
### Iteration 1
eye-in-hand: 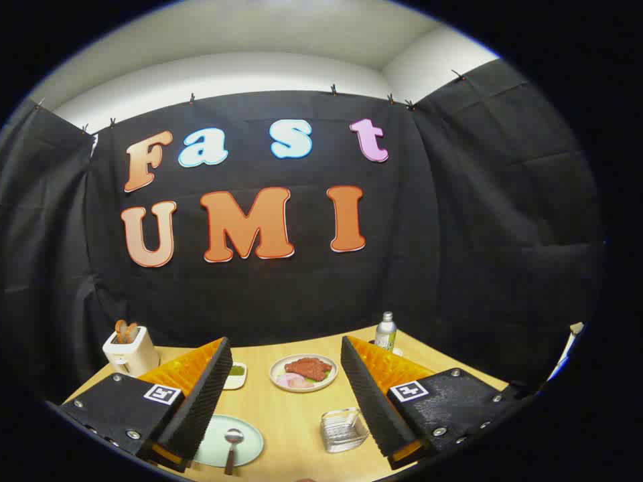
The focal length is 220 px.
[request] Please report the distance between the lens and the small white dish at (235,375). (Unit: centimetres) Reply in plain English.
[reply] Estimated at 47.6 centimeters.

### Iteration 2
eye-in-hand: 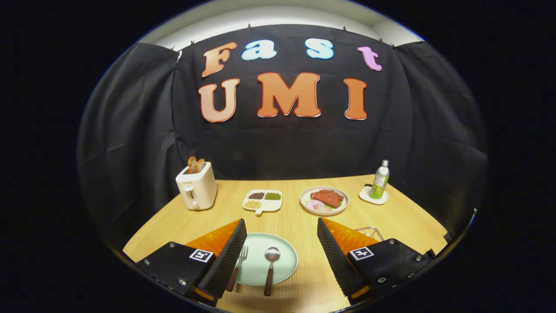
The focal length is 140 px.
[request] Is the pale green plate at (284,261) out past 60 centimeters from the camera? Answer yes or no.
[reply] no

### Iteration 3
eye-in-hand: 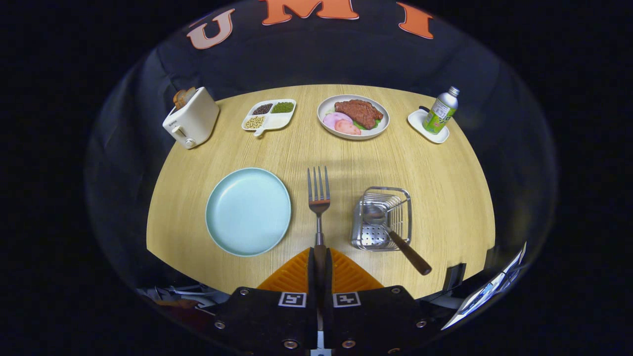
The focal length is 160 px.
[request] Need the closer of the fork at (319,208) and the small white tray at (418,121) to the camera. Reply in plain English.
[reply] Should be the fork.

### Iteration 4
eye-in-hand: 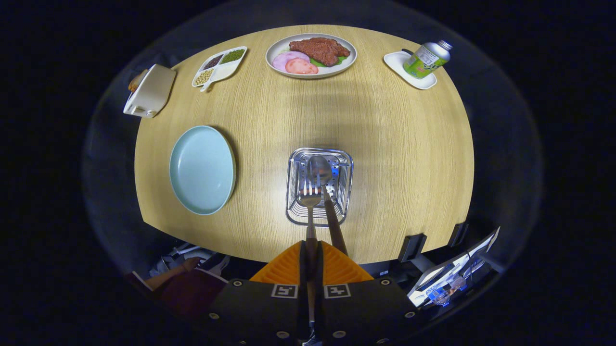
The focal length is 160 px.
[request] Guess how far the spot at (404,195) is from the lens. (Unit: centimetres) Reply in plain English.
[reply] I'd say 27.0 centimeters.
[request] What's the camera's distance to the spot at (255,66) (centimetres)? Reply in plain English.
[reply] About 25.6 centimeters from the camera.
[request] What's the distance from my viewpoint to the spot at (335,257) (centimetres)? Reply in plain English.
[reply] The camera is 10.6 centimeters from the spot at (335,257).
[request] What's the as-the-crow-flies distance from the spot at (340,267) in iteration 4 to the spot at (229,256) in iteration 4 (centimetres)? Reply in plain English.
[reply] Looks like 43.7 centimeters.
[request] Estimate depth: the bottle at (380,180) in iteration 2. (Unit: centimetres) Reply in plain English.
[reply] It's 45.7 centimeters away.
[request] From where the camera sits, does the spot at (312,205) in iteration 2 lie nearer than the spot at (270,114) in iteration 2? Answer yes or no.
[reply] yes
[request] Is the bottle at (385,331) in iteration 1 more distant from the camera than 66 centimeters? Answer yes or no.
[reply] no
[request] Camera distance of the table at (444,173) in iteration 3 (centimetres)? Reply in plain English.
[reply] Roughly 32.2 centimeters.
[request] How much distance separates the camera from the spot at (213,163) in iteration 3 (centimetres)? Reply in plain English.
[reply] Somewhere near 37.9 centimeters.
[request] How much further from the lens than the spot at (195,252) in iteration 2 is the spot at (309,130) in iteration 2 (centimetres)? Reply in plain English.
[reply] The gap is 67.0 centimeters.
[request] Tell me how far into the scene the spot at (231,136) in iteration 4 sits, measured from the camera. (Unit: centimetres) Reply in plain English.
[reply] Maybe 27.4 centimeters.
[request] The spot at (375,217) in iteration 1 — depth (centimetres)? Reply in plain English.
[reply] Looks like 88.9 centimeters.
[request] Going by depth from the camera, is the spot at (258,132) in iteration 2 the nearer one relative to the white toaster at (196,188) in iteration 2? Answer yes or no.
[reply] no
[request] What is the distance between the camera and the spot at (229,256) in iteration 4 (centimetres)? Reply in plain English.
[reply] Around 37.4 centimeters.
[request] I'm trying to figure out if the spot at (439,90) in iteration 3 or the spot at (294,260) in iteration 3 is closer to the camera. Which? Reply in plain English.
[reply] That would be the spot at (294,260) in iteration 3.
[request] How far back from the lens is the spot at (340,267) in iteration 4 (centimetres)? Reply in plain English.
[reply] Roughly 9.1 centimeters from the viewpoint.
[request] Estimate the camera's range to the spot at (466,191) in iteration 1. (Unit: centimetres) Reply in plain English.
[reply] 78.3 centimeters from the camera.
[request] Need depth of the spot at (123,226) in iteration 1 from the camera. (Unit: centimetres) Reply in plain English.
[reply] Close to 62.5 centimeters.
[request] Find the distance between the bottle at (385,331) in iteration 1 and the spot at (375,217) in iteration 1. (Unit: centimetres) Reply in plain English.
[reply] Straight line: 53.5 centimeters.
